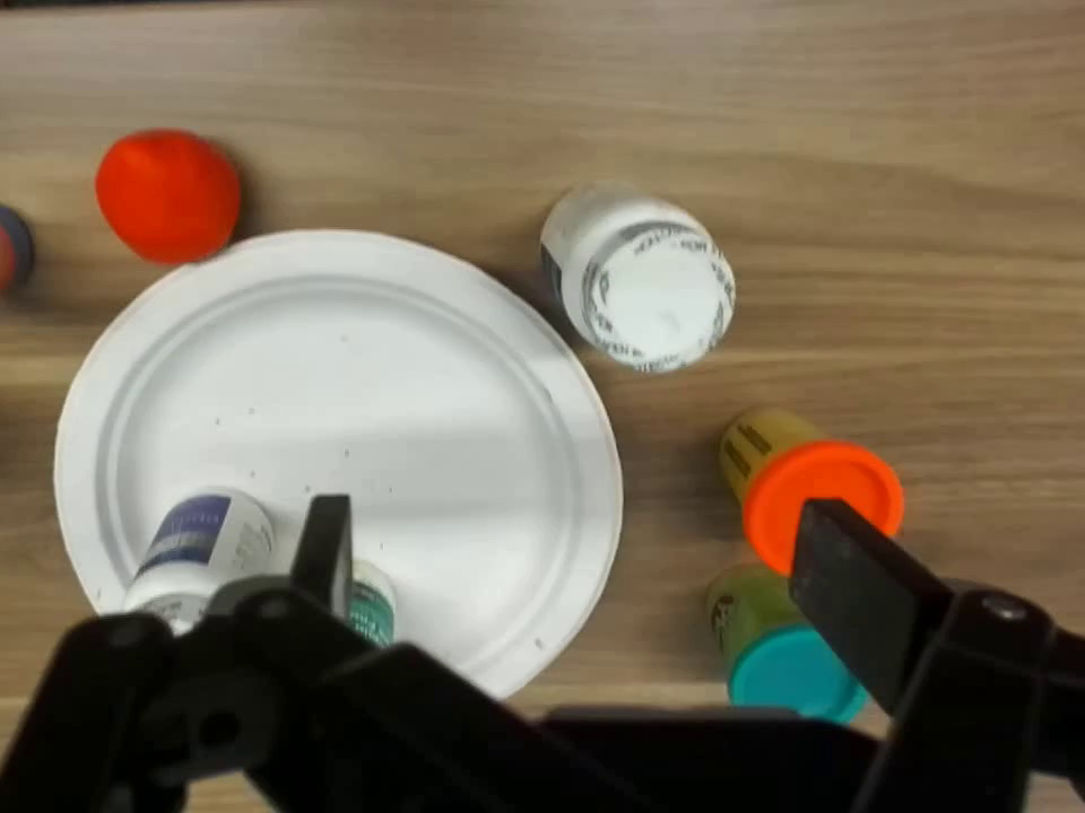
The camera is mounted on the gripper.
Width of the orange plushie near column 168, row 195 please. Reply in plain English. 4.6 centimetres
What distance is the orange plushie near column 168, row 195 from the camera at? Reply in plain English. I'd say 25.8 centimetres.
